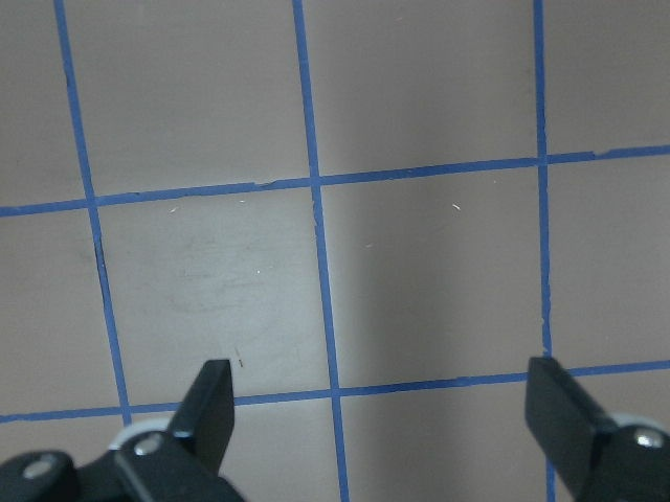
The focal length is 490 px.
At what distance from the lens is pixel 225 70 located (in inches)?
19.38

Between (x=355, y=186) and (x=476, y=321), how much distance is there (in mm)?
198

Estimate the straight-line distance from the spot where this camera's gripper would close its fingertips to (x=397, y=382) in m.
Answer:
0.41

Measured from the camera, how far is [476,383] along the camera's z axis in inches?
21.53

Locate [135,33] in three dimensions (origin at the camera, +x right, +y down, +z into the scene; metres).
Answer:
(-0.207, -0.215, 0.486)

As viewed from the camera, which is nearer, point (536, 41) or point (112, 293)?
point (536, 41)

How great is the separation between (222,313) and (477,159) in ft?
1.04

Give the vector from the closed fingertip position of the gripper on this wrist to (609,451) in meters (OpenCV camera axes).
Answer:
(0.043, 0.002, -0.060)

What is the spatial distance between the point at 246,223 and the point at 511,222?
0.28m

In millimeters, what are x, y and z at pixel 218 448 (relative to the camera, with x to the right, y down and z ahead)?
(-32, 52, 127)

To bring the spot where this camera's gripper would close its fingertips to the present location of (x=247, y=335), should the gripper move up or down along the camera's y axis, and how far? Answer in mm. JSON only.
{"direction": "down", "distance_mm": 56}

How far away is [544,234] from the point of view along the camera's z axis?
0.52 m

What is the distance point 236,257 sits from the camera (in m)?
0.52

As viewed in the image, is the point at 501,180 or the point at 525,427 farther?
the point at 525,427

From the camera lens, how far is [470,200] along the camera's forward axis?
1.687 feet

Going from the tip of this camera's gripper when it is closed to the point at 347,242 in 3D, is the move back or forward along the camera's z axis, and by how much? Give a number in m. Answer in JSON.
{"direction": "forward", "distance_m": 0.361}

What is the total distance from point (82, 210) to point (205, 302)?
0.526 ft

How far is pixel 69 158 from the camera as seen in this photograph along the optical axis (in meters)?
0.51

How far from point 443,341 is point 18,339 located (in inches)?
18.37

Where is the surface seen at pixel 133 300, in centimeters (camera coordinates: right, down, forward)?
(-22.7, 5.6, 52.9)

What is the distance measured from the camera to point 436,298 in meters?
0.53

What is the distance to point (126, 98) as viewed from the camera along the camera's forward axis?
1.627 ft

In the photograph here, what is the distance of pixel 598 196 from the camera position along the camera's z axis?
0.51 metres

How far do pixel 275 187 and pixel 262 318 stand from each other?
14.3 cm

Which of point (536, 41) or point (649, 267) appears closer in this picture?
point (536, 41)
